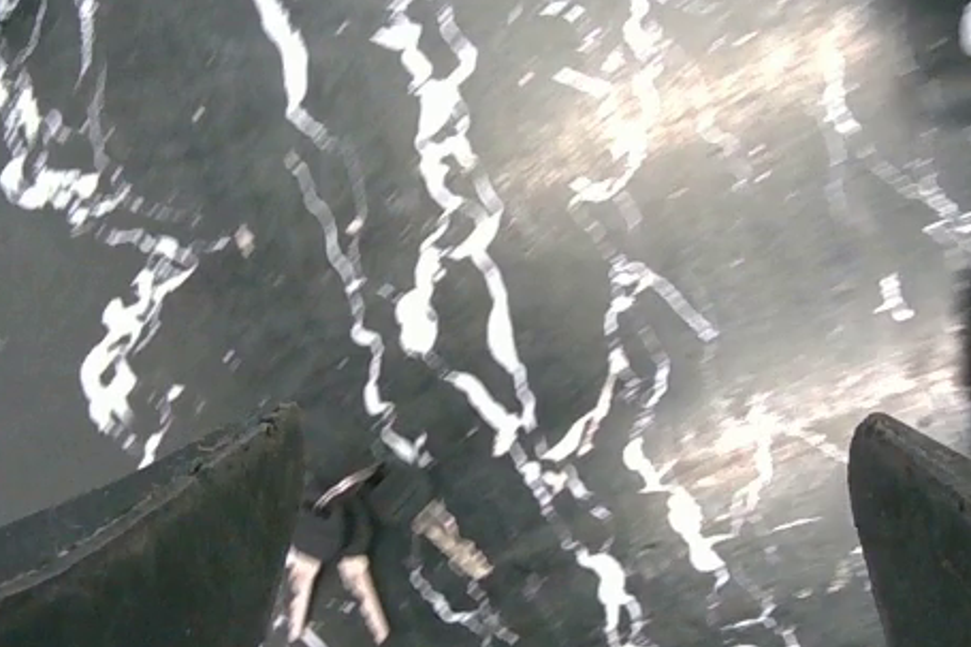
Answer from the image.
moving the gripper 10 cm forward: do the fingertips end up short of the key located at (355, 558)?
No
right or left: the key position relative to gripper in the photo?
Left
